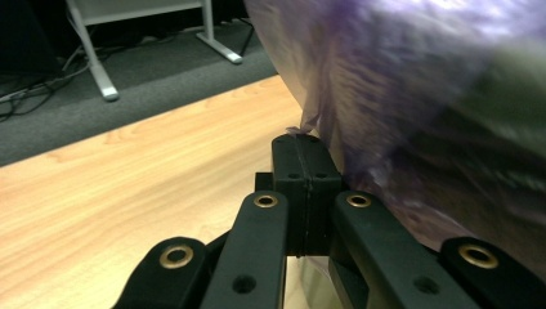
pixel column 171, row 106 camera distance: 1.42 m
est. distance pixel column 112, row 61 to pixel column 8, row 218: 1.76 m
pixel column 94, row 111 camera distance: 1.34 m
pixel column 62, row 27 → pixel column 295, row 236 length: 1.87 m
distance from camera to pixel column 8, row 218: 0.23 m
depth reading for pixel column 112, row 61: 1.69 m
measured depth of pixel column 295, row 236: 0.09 m
